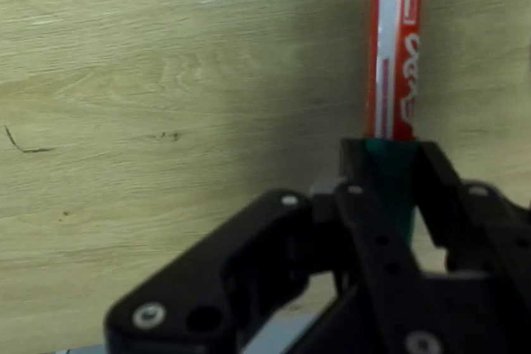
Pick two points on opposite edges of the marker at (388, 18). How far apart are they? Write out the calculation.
Physical size ≈ 1.6 cm
Edge pixels: (371, 18), (419, 20)
Size in the image = √((419 - 371)² + (20 - 18)²) = 48 px
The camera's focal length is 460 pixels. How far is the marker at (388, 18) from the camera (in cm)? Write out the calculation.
Depth = focal length · physical size / size in the image = 460 · 1.6 / 48 = 15.3 cm
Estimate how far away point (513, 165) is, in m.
0.436
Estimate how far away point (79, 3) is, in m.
0.330
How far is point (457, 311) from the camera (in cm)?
8.7
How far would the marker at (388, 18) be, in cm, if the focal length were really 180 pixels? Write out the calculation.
Depth = focal length · physical size / size in the image = 180 · 1.6 / 48 = 6.0 cm
